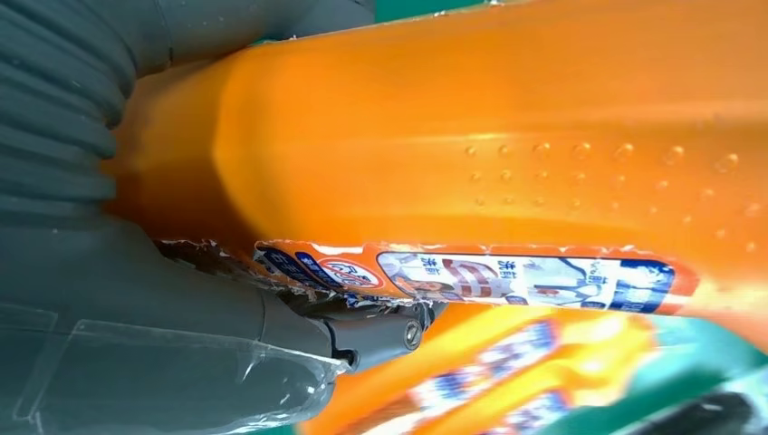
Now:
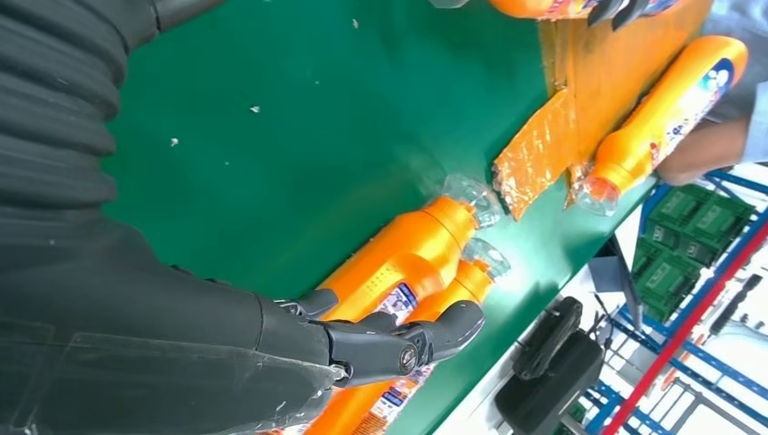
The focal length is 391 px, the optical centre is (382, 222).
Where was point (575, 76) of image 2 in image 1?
out of view
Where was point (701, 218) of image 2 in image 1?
out of view
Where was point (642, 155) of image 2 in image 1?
out of view
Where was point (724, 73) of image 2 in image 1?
out of view
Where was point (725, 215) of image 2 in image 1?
out of view
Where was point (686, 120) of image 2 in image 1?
out of view
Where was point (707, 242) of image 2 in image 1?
out of view
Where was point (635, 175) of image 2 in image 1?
out of view
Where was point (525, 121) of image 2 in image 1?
out of view
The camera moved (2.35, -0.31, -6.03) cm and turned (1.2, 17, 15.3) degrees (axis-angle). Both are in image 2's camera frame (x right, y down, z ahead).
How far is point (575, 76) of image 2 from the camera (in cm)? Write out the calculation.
Same point in image 1: out of view, so can't triangulate
Depth ≈ 44.6 cm
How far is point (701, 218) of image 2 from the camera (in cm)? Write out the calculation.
Same point in image 1: out of view, so can't triangulate
Depth ≈ 276.6 cm
